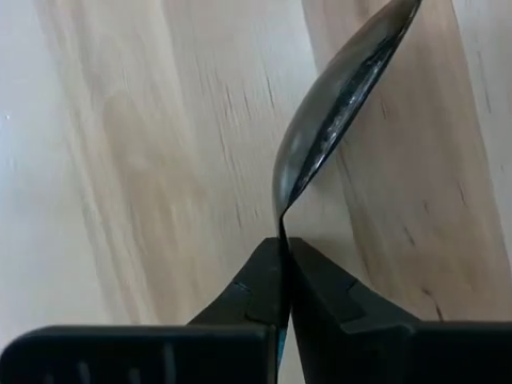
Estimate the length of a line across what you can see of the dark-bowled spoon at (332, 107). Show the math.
Actual size ≈ 1.4 cm
Edges: (308, 92), (353, 120)
Size in the image = √((353 − 308)² + (120 − 92)²) = 53 px
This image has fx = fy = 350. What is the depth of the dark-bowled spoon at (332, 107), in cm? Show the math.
Depth = focal length × actual size / size in the image = 350 × 1.4 / 53 = 9.2 cm
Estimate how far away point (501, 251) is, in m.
0.107
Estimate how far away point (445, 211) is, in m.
0.108
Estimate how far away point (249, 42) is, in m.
0.111
